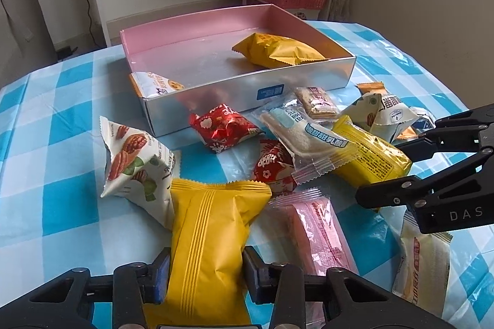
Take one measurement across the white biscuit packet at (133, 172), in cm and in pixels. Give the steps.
Actual size ≈ 4.6 cm
Opposite edges: (105, 172), (172, 173)
Size in the image = √((172 - 105)² + (173 - 172)²) = 67 px
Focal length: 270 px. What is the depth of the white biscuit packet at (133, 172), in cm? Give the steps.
Depth = focal length · actual size / size in the image = 270 · 4.6 / 67 = 18.5 cm
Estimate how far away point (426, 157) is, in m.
0.17
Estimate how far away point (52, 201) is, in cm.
21.1
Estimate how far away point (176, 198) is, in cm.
16.2
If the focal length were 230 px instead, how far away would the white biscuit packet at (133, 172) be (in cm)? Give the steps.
Depth = focal length · actual size / size in the image = 230 · 4.6 / 67 = 15.8 cm
